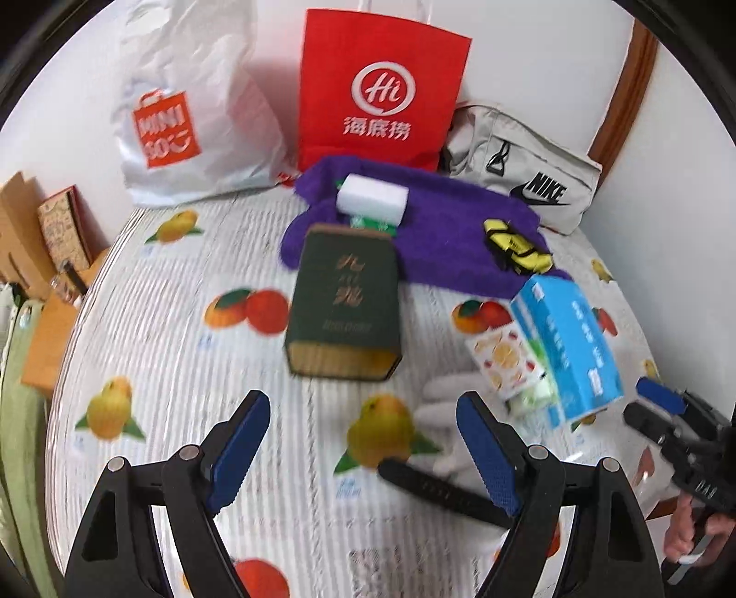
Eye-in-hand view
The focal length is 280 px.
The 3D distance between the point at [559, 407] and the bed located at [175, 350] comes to 0.37 meters.
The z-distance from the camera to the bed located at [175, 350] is 0.21 meters.
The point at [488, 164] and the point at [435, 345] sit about 0.33 meters from each other.
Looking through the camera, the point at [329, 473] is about 0.18 meters away.
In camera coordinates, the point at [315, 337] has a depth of 0.18 meters.
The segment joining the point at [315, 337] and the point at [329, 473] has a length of 0.10 meters.
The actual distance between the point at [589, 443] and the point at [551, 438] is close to 0.07 meters.
